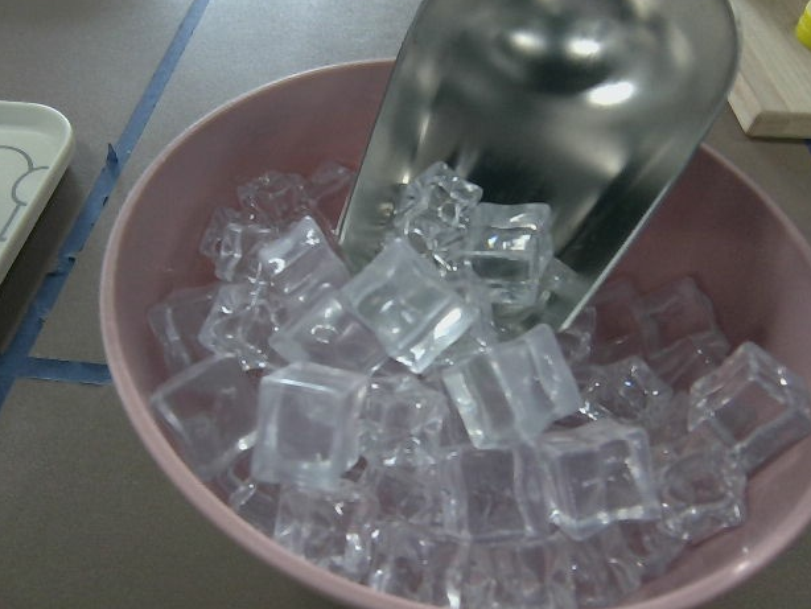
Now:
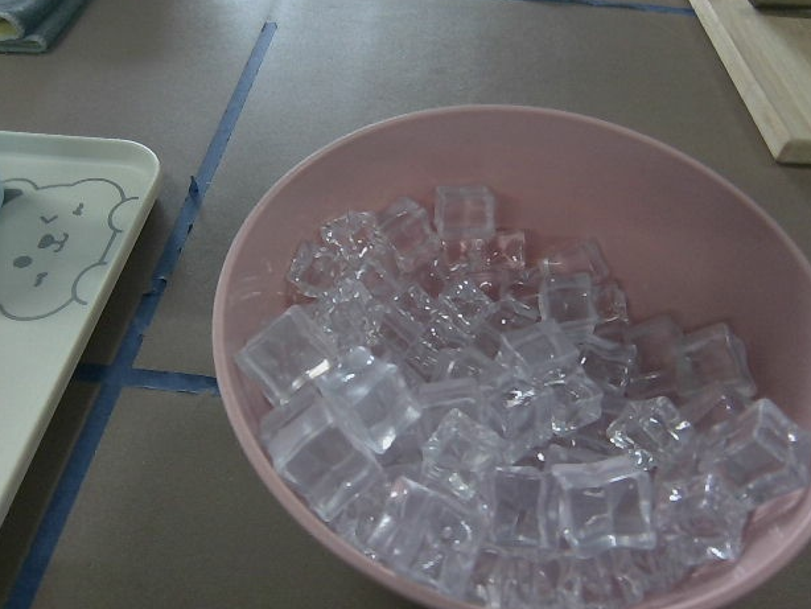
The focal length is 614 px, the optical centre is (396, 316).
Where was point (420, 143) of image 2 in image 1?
[350, 98]
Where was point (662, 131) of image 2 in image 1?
hidden
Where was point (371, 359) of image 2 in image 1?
moved
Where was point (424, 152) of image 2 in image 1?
[355, 109]
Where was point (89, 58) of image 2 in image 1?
[5, 17]
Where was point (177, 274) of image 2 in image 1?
[88, 251]
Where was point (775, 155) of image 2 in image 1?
[746, 128]
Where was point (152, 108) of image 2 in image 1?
[72, 71]
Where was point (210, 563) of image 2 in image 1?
[104, 580]
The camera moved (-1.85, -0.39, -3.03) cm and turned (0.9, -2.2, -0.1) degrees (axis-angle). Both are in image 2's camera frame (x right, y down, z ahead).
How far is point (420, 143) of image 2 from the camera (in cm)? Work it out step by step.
Same point in image 1: (350, 98)
Lens distortion: small
Without the rotation = (350, 98) rotated by (-0.9, 2.2, 0.1) degrees = (374, 109)
Disparity in x = 374 - 420 = -46 px
Pixels from centre = 374 - 396 = -22 px
Depth = (focal length × move right - pixels from centre × move ahead) / disparity = (614 × (-1.85) - (-22) × (-3.03)) / (-46) = (-1135.9 - 66.66) / (-46) = -1202.56 / (-46) = 26.1 cm
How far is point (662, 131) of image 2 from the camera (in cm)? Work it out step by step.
Same point in image 1: hidden, so can't triangulate
Estimated depth ≈ 41.5 cm
